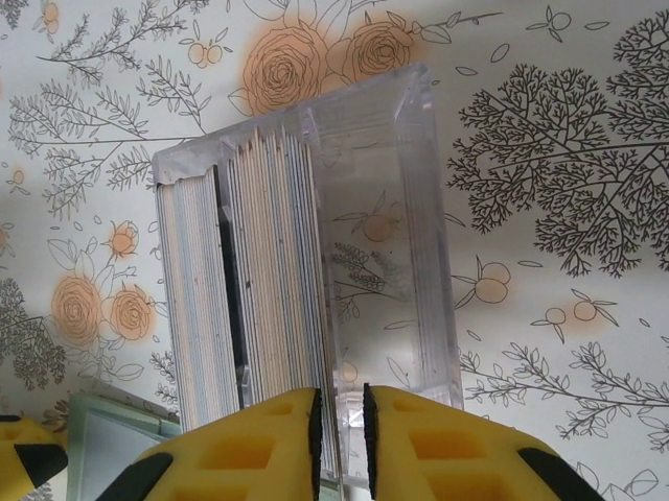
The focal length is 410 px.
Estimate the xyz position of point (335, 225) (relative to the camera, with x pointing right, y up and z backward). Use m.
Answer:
(-0.001, 0.010, -0.167)

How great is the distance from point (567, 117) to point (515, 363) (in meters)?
0.087

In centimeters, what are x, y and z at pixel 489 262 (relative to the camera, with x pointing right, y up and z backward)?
(5.5, -0.4, -14.6)

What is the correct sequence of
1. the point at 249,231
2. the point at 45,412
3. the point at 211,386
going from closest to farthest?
the point at 249,231
the point at 211,386
the point at 45,412

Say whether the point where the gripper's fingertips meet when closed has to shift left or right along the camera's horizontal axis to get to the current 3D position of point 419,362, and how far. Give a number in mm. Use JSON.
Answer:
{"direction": "right", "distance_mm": 30}

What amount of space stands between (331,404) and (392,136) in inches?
4.09

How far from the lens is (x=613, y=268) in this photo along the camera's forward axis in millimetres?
133

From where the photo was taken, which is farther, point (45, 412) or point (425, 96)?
point (45, 412)

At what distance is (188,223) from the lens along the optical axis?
4.82 inches

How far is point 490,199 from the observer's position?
14.5 centimetres

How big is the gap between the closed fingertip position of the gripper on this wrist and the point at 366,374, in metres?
0.075

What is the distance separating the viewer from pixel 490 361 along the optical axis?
0.148 metres

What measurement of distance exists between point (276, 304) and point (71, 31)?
21.8 centimetres

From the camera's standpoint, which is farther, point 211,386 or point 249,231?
point 211,386

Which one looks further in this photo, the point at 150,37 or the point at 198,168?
the point at 150,37

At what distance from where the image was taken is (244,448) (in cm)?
7.1

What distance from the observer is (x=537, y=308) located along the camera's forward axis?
0.141 meters

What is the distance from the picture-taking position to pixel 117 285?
214 mm

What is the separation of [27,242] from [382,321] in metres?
0.218

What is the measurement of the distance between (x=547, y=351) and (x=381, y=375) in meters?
0.062

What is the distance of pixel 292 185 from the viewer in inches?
3.70

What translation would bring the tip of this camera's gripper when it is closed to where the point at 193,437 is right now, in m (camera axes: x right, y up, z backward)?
(-0.025, 0.004, 0.026)

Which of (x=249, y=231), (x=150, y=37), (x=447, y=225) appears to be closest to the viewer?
(x=249, y=231)

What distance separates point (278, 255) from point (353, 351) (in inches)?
3.27

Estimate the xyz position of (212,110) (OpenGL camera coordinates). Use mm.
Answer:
(-57, 64, -187)

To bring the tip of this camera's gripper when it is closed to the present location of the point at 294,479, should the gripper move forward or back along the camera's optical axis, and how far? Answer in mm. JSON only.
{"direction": "back", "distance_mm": 37}

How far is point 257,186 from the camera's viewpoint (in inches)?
3.86
